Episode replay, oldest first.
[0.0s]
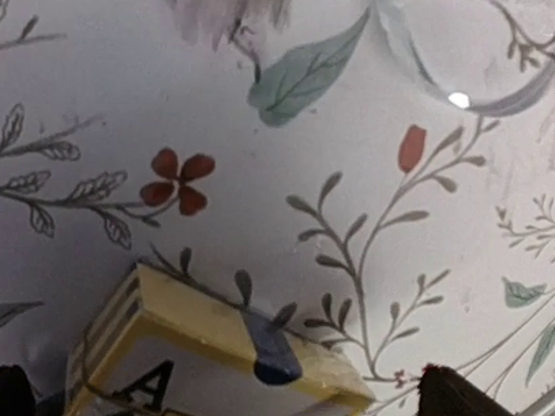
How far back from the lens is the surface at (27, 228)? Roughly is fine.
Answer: 8 cm
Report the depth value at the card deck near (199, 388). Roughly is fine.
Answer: 9 cm
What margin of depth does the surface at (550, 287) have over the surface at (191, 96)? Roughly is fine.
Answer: 7 cm
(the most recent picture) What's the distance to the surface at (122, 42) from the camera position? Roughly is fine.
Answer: 8 cm
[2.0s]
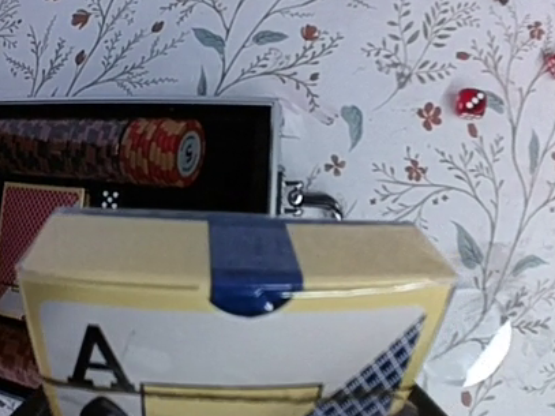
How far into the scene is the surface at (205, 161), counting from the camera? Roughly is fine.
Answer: 28 cm
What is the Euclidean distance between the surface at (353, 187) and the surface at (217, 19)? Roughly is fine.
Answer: 14 cm
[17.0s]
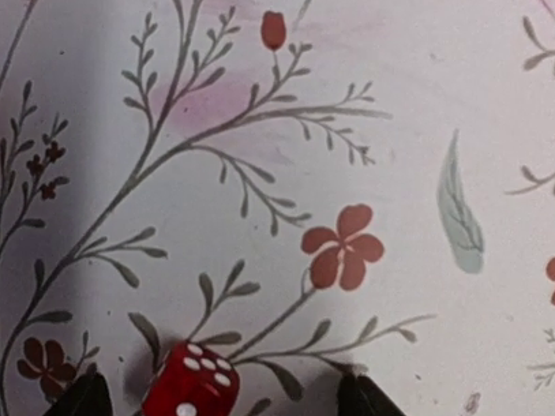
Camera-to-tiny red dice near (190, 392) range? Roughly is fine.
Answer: 8 cm
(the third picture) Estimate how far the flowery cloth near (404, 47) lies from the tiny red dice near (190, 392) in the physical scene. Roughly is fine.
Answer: 8 cm
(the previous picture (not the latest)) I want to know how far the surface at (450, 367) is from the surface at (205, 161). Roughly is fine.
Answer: 20 cm
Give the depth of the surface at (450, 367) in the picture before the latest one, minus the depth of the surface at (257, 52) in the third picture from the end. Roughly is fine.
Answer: 18 cm
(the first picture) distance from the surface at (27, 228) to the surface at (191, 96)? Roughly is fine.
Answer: 4 cm
